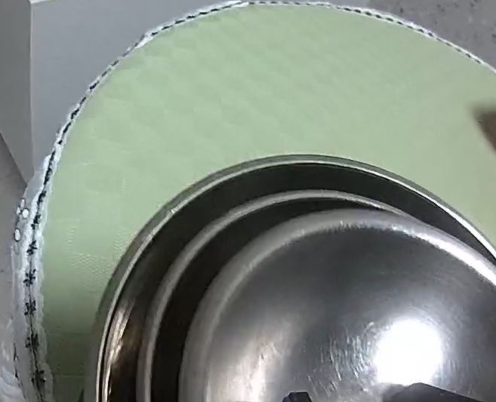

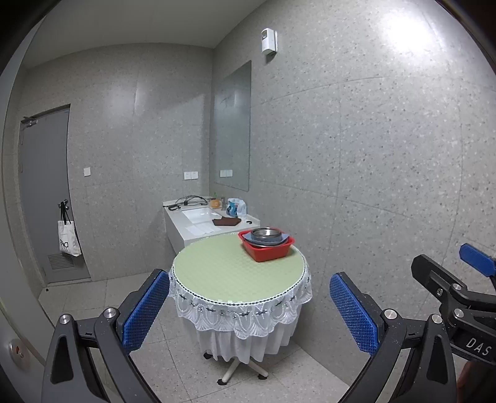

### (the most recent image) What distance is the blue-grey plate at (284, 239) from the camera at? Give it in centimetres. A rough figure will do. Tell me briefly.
Maybe 88 cm.

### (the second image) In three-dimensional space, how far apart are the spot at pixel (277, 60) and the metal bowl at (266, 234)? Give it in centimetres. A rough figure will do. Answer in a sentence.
It's about 120 cm.

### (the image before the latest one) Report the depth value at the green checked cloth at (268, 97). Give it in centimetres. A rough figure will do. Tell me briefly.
Looks like 30 cm.

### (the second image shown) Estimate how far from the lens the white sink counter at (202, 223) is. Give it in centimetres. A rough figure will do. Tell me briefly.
152 cm or so.

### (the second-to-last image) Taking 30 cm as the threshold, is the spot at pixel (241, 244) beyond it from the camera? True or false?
False

